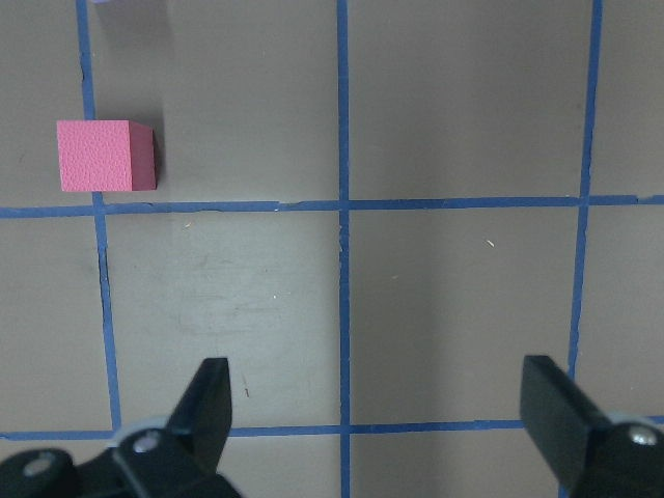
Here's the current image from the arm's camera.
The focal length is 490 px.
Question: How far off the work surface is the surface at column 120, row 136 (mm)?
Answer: 59 millimetres.

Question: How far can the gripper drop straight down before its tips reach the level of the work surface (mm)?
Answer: 329 millimetres.

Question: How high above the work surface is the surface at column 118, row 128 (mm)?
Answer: 59 millimetres.

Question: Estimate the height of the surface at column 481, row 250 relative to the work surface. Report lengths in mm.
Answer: 0 millimetres.

